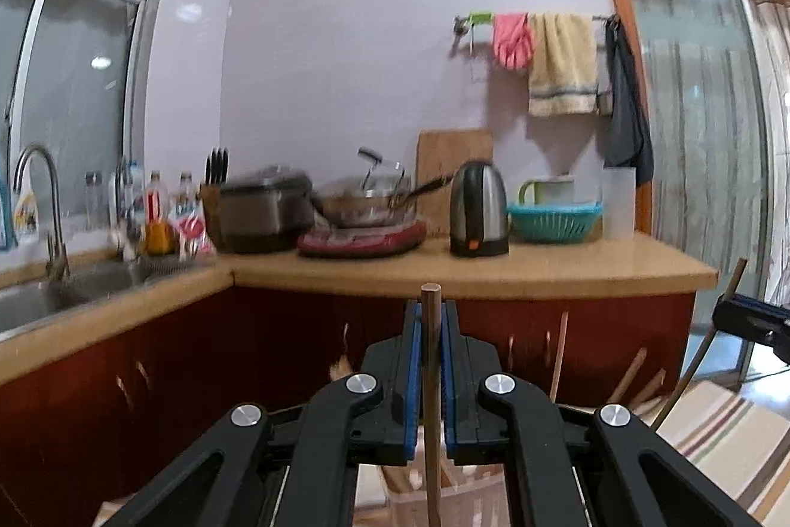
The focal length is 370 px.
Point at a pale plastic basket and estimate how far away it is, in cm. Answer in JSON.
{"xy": [476, 524], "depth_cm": 25.1}
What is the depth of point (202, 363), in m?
0.685
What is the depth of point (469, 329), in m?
0.707
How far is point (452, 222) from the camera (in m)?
0.881
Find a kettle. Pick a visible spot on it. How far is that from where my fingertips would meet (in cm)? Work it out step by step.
Where the fingertips would meet: at (430, 316), depth ≈ 13.1 cm
Kettle: at (479, 206), depth ≈ 82.8 cm
Ahead = object depth - fingertip depth = 82.8 - 13.1 = 69.7 cm
Right of the fingertips ≈ 11.0 cm
Down from the fingertips ≈ -6.8 cm
Total distance = √(ahead² + right² + down²) = √(69.7² + 11.0² + (-6.8)²) = 70.9 cm
